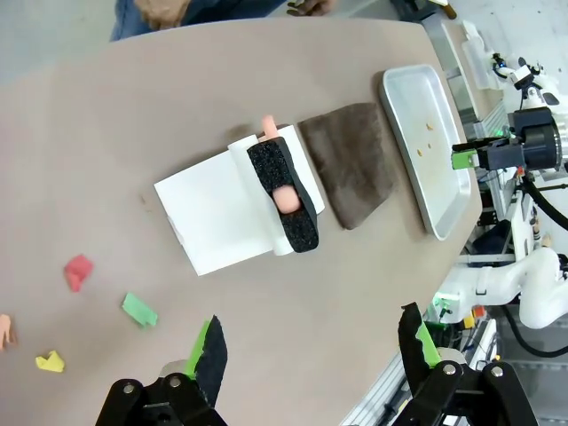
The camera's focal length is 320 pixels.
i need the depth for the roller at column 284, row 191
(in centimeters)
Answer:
About 21 centimeters.
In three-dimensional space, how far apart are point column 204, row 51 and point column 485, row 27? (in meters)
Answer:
About 3.53 meters.
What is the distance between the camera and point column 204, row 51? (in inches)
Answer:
About 13 inches.
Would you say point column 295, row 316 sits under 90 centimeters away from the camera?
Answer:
Yes.
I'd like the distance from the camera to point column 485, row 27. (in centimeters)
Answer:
About 247 centimeters.
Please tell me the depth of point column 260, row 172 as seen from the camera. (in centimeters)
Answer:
About 21 centimeters.
